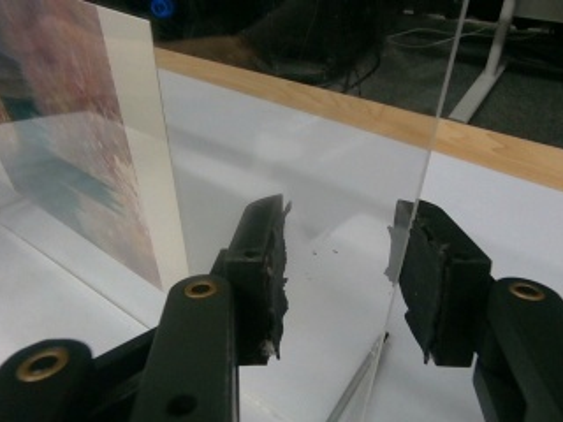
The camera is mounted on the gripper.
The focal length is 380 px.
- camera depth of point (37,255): 301 mm
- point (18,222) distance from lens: 332 mm
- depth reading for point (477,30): 1758 mm
